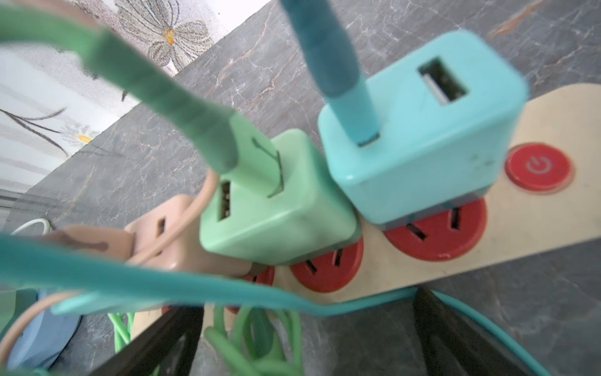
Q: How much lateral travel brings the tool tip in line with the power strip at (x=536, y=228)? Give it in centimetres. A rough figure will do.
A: Roughly 9cm to the right.
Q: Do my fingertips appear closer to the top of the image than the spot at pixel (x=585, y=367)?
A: Yes.
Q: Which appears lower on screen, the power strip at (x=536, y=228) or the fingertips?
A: In the shot, the fingertips appear lower than the power strip at (x=536, y=228).
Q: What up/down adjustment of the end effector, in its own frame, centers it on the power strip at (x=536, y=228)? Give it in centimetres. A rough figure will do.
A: That's 3cm up, gripper frame.
